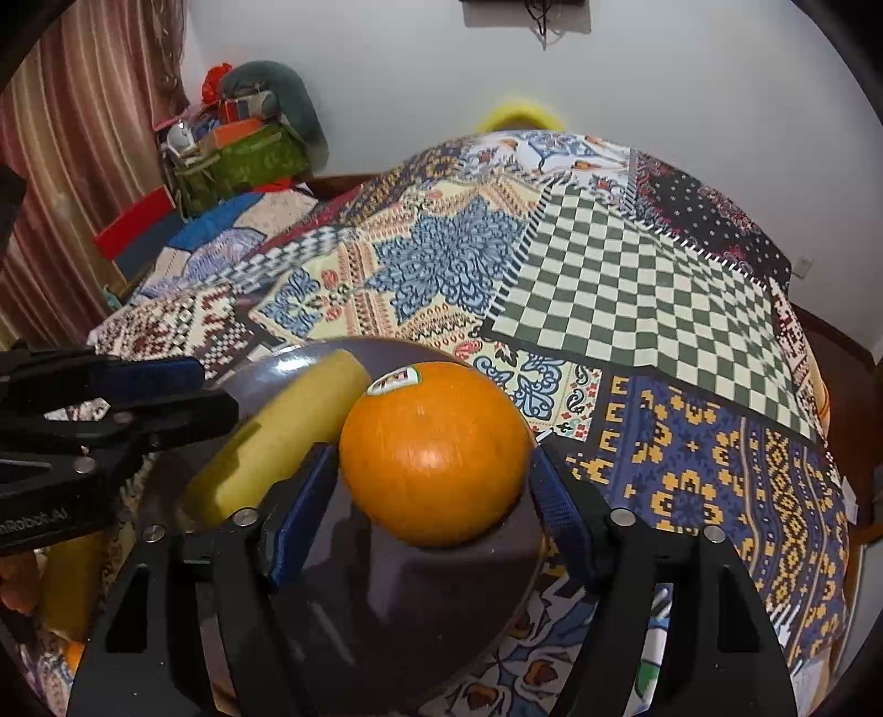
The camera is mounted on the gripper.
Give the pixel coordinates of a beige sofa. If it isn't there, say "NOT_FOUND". NOT_FOUND
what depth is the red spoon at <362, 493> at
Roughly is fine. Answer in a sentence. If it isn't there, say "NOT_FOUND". NOT_FOUND
